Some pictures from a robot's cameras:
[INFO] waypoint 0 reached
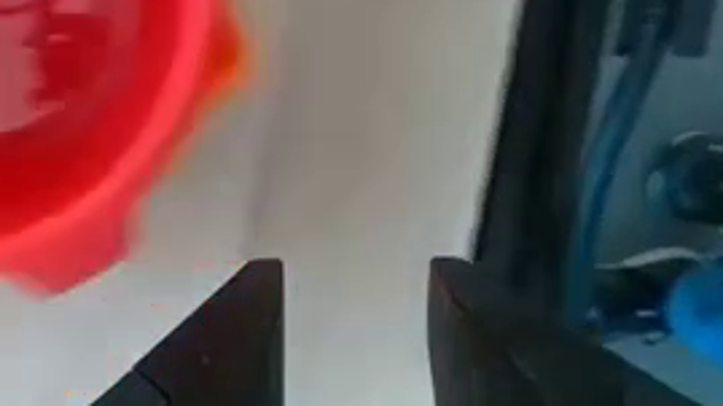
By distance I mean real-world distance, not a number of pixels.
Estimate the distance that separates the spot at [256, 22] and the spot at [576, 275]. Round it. Going straight from the spot at [256, 22] to the spot at [576, 275] covers 9 cm.
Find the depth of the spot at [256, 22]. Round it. From the lens, the spot at [256, 22] is about 18 cm away.
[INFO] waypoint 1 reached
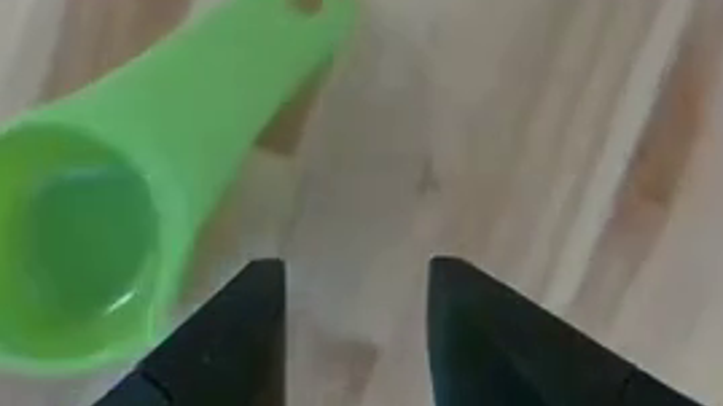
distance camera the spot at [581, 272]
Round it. The spot at [581, 272] appears at a camera distance of 25 cm.
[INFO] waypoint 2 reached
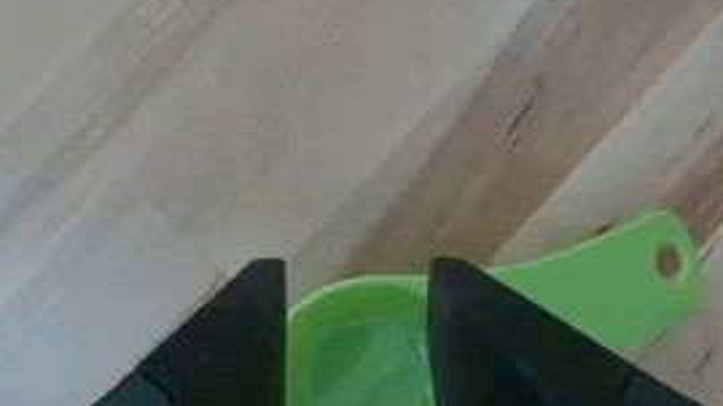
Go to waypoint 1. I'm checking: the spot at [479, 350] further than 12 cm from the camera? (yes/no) no
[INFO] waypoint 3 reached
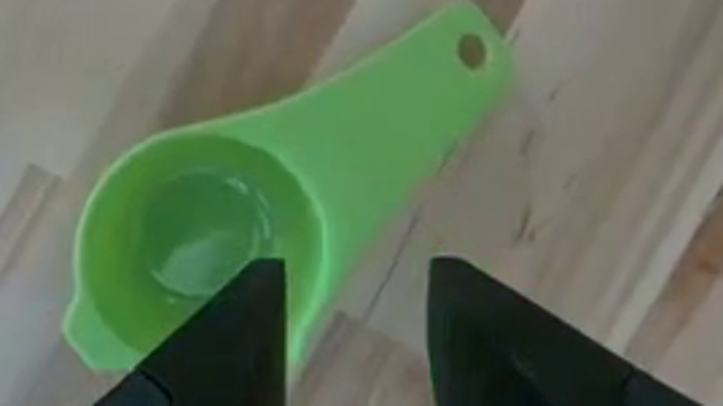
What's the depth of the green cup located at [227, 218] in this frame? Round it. The z-distance from the camera to the green cup located at [227, 218] is 25 cm.
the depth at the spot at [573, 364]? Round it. In this image, the depth of the spot at [573, 364] is roughly 8 cm.
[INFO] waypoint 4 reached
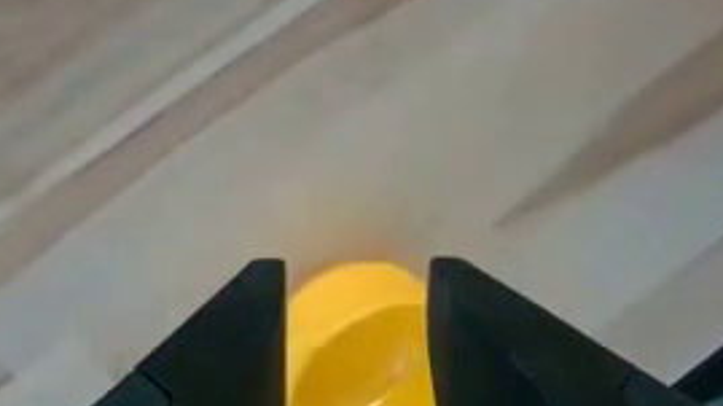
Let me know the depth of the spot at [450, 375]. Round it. The camera sees the spot at [450, 375] at a depth of 10 cm.
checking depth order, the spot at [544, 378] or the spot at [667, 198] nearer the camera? Between the spot at [544, 378] and the spot at [667, 198], the one more in the foreground is the spot at [544, 378].
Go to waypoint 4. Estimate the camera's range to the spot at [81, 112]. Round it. The estimated depth of the spot at [81, 112] from the camera is 24 cm.
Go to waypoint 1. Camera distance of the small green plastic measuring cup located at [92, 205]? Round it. The small green plastic measuring cup located at [92, 205] sits 25 cm from the camera.
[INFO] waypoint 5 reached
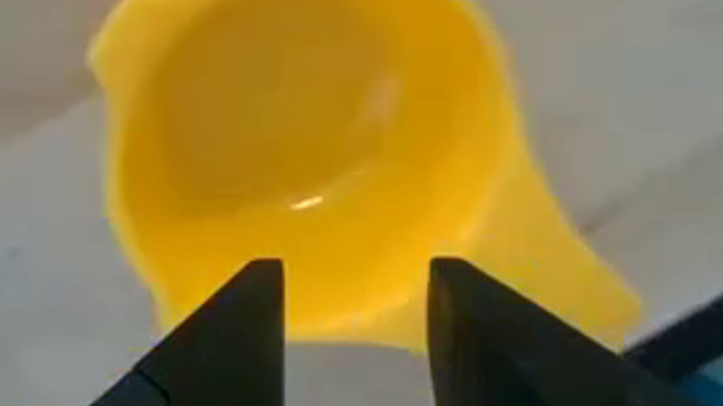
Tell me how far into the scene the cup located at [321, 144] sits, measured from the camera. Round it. Looking through the camera, the cup located at [321, 144] is about 18 cm away.
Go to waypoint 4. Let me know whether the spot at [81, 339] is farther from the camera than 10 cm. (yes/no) yes
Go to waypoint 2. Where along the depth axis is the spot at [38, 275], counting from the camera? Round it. The spot at [38, 275] appears at a camera distance of 25 cm.
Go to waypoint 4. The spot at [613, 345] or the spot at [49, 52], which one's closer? Out of the spot at [49, 52] and the spot at [613, 345], closest to the camera is the spot at [49, 52].
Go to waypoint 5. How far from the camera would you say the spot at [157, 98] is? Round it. The distance between the lens and the spot at [157, 98] is 15 cm.
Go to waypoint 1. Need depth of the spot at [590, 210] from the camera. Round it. The spot at [590, 210] has a depth from the camera of 25 cm.
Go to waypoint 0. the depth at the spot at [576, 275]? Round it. The depth of the spot at [576, 275] is 20 cm.
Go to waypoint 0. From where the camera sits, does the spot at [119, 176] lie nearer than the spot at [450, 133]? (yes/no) yes
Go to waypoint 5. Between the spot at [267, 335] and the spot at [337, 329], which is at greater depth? In terms of distance to the camera, between the spot at [267, 335] and the spot at [337, 329] the larger belongs to the spot at [337, 329].
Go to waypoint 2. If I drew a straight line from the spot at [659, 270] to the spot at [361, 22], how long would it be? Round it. In the real scene, the spot at [659, 270] and the spot at [361, 22] are separated by 11 cm, point to point.
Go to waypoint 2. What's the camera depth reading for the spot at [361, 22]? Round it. By my estimate, the spot at [361, 22] is 26 cm from the camera.
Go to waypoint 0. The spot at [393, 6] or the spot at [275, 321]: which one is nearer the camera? For the spot at [393, 6] versus the spot at [275, 321], closer to the camera is the spot at [275, 321].
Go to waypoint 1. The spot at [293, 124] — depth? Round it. The estimated depth of the spot at [293, 124] from the camera is 25 cm.
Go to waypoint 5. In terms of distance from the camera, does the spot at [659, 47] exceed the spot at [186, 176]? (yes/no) yes
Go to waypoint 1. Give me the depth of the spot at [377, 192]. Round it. Looking through the camera, the spot at [377, 192] is about 25 cm away.
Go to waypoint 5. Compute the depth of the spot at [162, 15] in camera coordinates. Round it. The spot at [162, 15] lies at roughly 13 cm from the camera.
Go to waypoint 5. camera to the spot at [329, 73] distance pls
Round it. Seen from the camera, the spot at [329, 73] lies at a depth of 17 cm.
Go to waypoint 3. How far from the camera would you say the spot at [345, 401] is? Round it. The range from the camera to the spot at [345, 401] is 27 cm.
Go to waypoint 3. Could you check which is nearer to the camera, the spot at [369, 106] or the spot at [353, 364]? Comparing the spot at [369, 106] and the spot at [353, 364], the smaller distance from the camera belongs to the spot at [369, 106].
